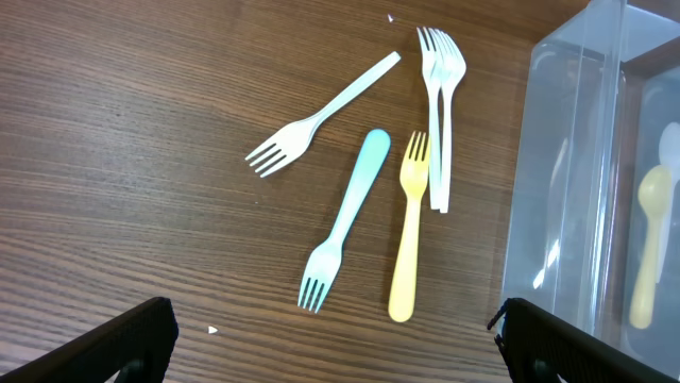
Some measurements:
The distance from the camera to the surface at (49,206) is 24.6 cm.
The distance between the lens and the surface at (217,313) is 26.3 cm.
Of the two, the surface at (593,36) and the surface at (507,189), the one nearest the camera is the surface at (593,36).
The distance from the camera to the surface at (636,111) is 35.4 cm.
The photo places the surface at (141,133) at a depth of 26.2 cm.
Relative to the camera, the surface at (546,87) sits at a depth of 30.5 cm.
